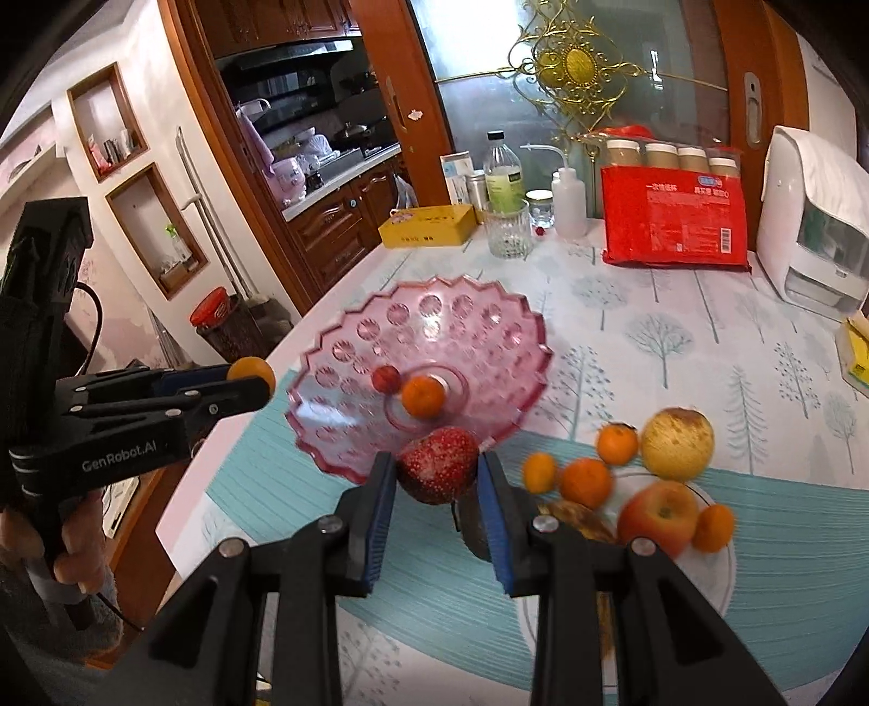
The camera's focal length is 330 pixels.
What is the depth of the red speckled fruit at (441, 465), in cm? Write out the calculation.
Physical size ≈ 2.5 cm
Opposite edges: (417, 441), (465, 489)
Size in the image = √((465 - 417)² + (489 - 441)²) = 68 px
Distance from the camera = focal length × physical size / size in the image = 330 × 2.5 / 68 = 12.1 cm
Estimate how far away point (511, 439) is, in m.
0.317
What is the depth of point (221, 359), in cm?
138.1
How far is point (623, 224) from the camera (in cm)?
40.5
